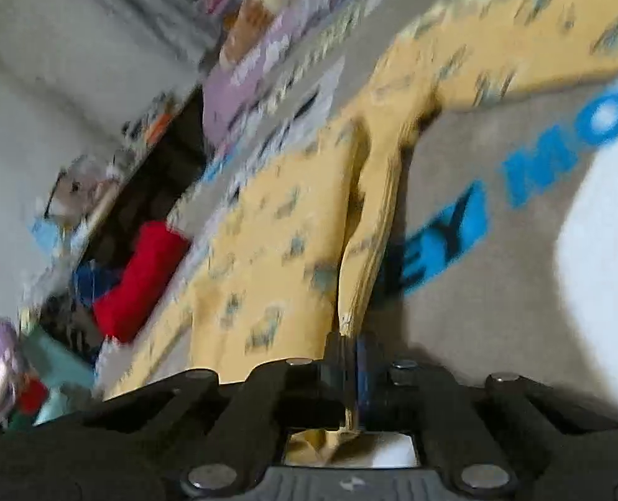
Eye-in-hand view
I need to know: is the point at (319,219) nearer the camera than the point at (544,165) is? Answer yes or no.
no
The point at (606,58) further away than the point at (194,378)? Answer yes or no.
yes
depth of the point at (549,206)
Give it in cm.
14.3
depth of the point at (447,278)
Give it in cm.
17.0
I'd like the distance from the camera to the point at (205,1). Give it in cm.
169.0
